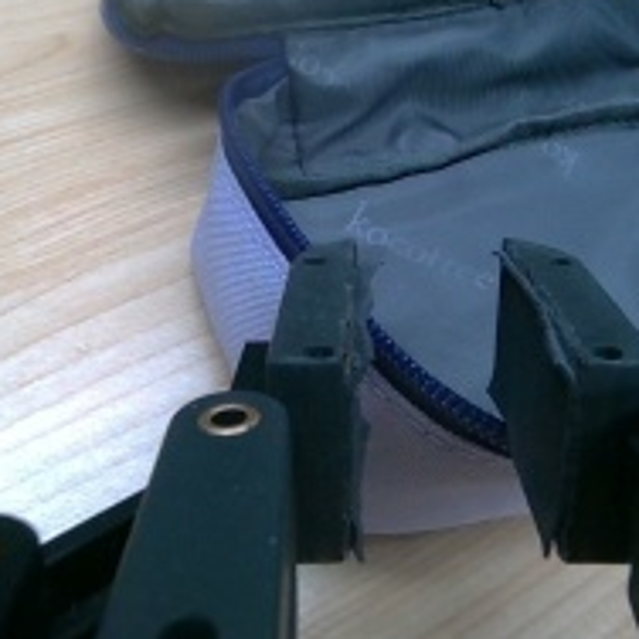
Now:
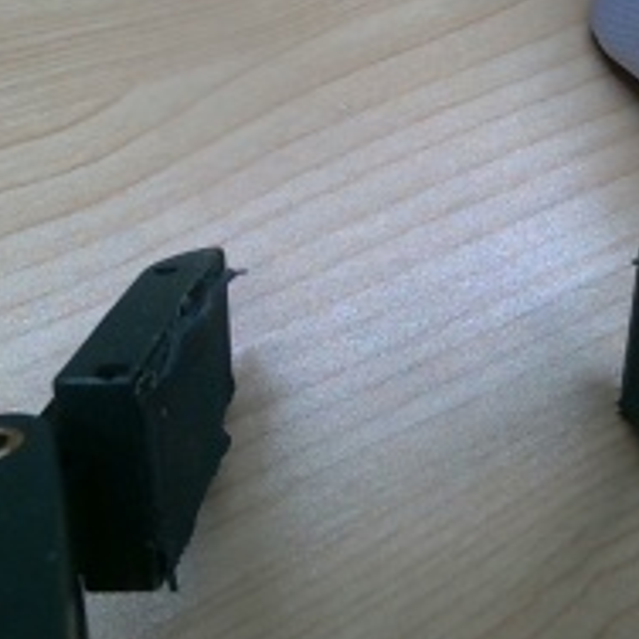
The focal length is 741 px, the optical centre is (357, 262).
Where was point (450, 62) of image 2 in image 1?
[182, 304]
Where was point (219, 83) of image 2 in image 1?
out of view
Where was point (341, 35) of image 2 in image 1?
[92, 279]
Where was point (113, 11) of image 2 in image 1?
out of view
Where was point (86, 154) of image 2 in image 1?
out of view
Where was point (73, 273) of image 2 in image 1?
out of view
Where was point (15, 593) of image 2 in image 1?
on the gripper
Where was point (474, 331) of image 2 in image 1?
hidden
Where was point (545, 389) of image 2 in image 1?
hidden
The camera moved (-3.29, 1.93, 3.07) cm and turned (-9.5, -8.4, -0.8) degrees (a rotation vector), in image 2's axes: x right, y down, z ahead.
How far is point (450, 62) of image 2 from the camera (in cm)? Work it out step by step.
In image 1: (182, 304)
Lens distortion: small
With the camera's turn undone = (182, 304) rotated by (9.5, 8.4, 0.8) degrees = (294, 179)
Shift in x = 294 − 450 = -156 px
Pixels from centre = 294 − 357 = -63 px
Depth = (focal length × move right − pixels from centre × move ahead) / shift = (741 × (-3.29) − (-63) × 3.07) / (-156) = (-2437.89 − (-193.41)) / (-156) = -2244.48 / (-156) = 14.4 cm
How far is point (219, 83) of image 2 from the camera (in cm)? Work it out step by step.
In image 1: out of view, so can't triangulate
Depth by eye ≈ 14.0 cm
